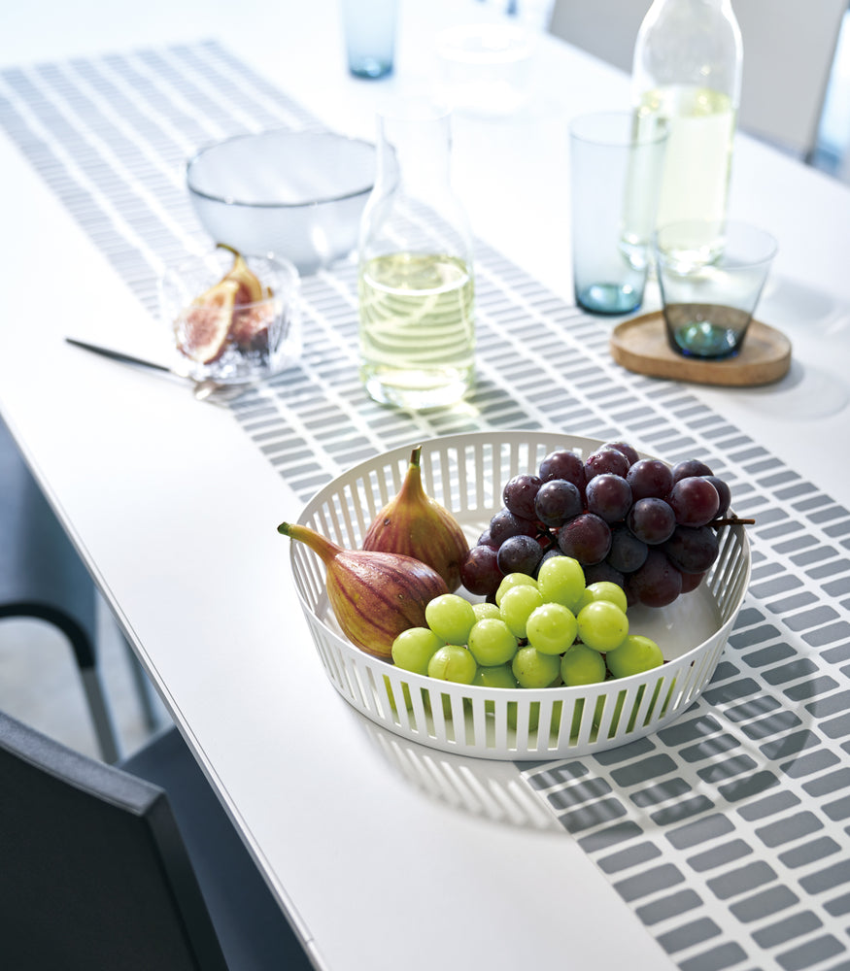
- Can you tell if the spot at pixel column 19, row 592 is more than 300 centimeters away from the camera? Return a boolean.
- False
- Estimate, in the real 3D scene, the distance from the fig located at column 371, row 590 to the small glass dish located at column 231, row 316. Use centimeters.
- roughly 36.4 centimeters
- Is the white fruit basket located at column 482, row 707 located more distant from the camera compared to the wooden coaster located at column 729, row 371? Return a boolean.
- False
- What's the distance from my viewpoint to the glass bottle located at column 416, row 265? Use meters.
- 1.223 meters or so.
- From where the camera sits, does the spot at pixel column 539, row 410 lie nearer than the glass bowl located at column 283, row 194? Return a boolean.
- True
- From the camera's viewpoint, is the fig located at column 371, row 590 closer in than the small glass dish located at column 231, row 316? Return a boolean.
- True
